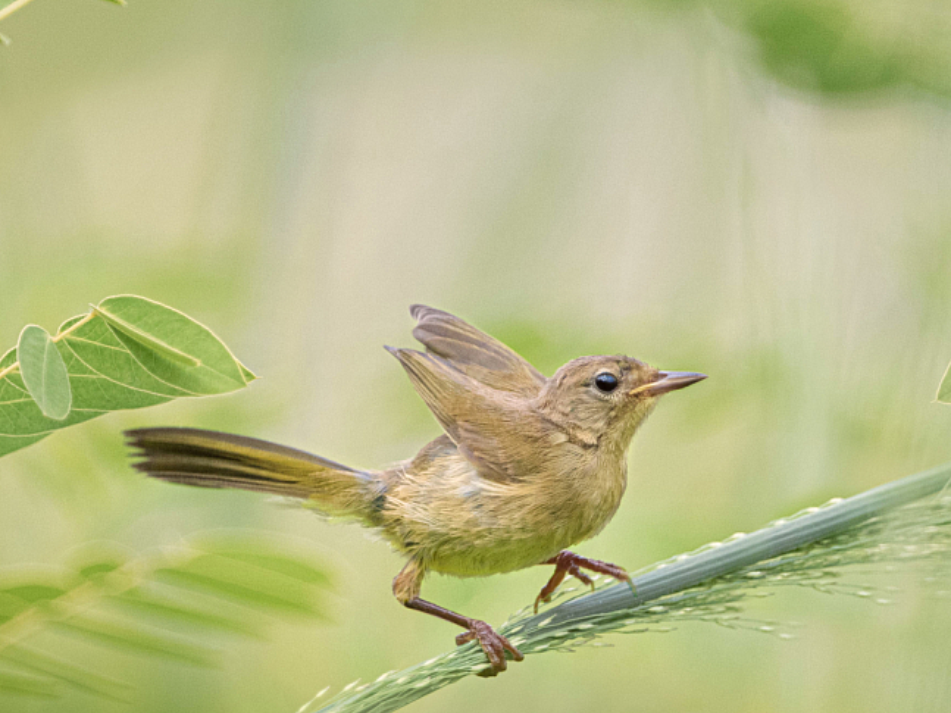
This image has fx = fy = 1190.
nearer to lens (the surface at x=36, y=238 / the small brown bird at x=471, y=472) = the small brown bird at x=471, y=472
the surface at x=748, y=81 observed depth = 34.1 cm
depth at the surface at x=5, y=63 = 32.3 cm
